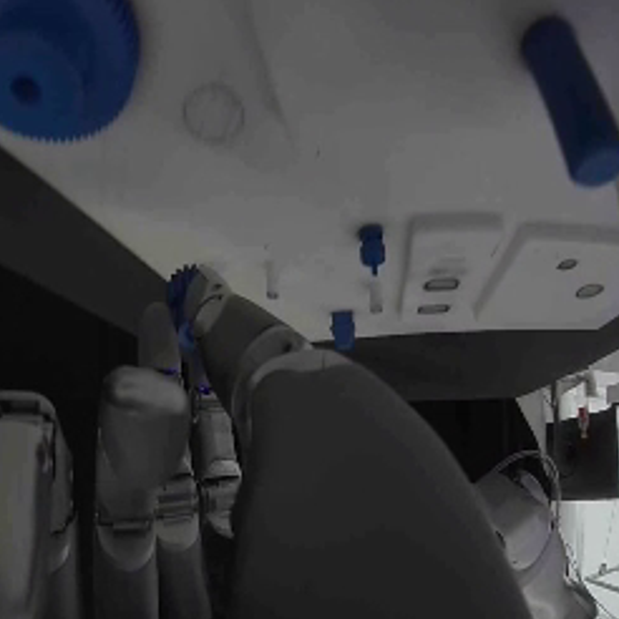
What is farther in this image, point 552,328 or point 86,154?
point 552,328

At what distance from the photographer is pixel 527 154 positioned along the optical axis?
0.427 feet

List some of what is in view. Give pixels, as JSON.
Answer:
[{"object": "blue gear", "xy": [44, 31]}]

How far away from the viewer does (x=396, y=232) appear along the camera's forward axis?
0.19m

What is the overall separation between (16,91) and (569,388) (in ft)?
6.51

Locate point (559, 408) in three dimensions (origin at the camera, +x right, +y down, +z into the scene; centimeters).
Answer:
(128.9, 31.8, 146.7)

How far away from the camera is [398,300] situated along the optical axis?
0.26 m

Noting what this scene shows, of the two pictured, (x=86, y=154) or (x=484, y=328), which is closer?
(x=86, y=154)

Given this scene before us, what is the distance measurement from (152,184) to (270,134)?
2.33 inches

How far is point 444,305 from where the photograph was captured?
0.25 meters

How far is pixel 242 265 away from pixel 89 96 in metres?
0.14

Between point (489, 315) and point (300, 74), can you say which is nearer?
point (300, 74)

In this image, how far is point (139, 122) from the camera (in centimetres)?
11.4

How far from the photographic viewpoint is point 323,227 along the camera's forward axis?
0.604ft

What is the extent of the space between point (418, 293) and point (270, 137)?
0.15 meters

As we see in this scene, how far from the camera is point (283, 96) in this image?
0.350ft

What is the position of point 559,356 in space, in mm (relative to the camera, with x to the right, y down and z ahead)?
(338, 29, 396)

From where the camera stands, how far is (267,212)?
0.555 ft
